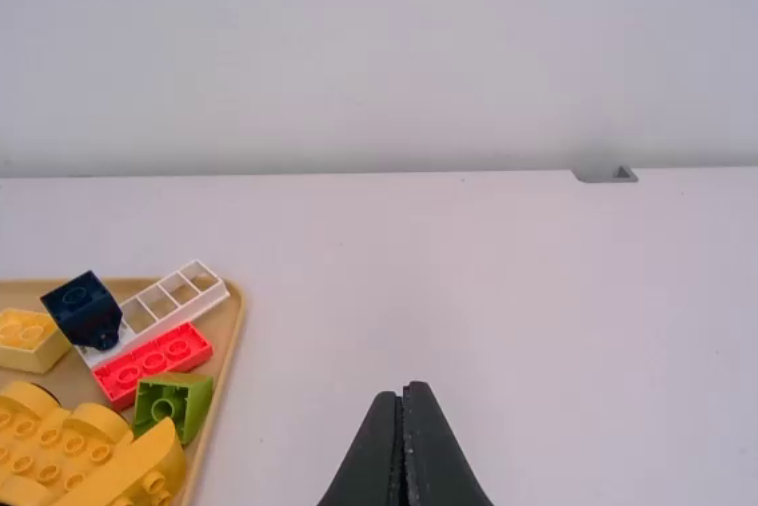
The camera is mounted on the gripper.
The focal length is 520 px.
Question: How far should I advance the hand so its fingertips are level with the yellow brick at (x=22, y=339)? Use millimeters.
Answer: Approx. 192 millimeters

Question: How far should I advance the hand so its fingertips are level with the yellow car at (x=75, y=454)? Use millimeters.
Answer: Approx. 110 millimeters

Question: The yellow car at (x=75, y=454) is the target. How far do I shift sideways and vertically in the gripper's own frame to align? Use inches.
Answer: 6.3 inches to the left; 5.6 inches down

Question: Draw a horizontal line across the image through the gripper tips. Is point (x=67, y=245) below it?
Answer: No

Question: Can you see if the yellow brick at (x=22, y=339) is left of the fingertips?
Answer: Yes

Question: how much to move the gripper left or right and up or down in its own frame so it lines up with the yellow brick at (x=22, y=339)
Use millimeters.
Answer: 240 millimeters to the left; 135 millimeters down

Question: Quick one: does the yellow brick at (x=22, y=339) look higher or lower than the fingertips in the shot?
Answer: Higher

